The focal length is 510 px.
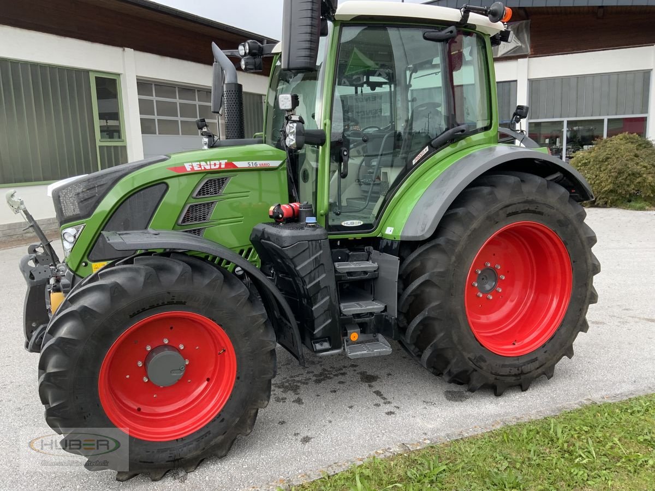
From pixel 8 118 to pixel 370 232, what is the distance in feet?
25.9

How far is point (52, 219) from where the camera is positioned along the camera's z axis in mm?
9219

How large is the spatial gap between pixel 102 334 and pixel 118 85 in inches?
361

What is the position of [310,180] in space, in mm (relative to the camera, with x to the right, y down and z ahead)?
(-105, -397, 3084)

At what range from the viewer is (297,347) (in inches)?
108

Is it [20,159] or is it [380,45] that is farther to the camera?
[20,159]

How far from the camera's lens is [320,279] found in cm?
280

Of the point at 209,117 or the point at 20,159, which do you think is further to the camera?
the point at 209,117

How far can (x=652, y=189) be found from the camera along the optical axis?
36.0 feet

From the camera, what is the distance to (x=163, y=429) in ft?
8.16

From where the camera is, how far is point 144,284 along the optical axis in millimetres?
2318

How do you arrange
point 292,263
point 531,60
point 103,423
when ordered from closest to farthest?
1. point 103,423
2. point 292,263
3. point 531,60

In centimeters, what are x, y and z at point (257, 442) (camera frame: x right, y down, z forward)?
(-37, 105, 271)

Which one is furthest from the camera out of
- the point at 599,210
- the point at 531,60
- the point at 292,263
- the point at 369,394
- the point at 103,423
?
the point at 531,60

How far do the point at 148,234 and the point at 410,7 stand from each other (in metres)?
2.03

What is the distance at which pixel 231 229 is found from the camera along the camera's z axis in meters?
3.03

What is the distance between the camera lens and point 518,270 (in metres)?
3.52

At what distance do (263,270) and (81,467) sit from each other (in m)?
1.42

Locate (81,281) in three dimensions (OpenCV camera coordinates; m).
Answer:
(-1.27, 0.18, 2.62)

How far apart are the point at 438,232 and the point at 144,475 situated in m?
2.03

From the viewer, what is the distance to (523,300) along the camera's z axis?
3.50 meters

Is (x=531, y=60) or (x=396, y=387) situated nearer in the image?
(x=396, y=387)

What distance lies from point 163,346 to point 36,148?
7990 mm
